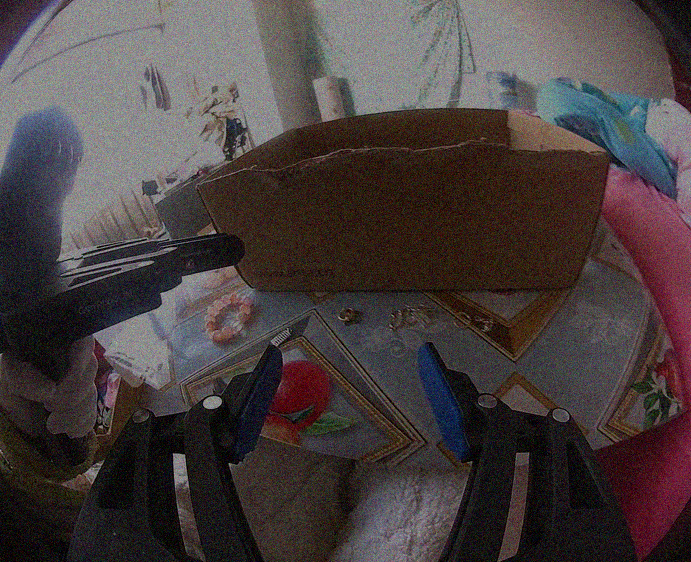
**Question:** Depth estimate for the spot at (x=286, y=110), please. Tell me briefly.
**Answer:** The camera is 165 cm from the spot at (x=286, y=110).

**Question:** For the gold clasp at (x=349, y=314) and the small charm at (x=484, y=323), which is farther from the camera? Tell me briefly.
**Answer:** The more distant is the gold clasp.

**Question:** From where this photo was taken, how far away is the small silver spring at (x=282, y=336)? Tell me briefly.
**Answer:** Estimated at 17 cm.

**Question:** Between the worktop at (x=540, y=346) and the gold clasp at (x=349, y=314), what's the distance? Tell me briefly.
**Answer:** I'd say 12 cm.

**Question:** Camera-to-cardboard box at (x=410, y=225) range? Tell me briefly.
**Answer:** It's about 14 cm away.

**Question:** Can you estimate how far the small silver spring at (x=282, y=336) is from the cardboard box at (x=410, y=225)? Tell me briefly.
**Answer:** About 11 cm, straight-line.

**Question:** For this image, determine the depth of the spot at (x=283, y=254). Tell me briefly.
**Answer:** About 18 cm.

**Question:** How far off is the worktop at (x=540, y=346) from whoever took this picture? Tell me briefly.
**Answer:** Close to 12 cm.

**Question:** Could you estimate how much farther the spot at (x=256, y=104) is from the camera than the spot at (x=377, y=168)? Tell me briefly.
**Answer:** Roughly 140 cm.

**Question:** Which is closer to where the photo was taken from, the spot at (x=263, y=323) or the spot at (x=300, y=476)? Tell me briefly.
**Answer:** The spot at (x=300, y=476) is in front.

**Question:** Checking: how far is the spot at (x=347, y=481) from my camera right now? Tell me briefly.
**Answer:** Its depth is about 10 cm.

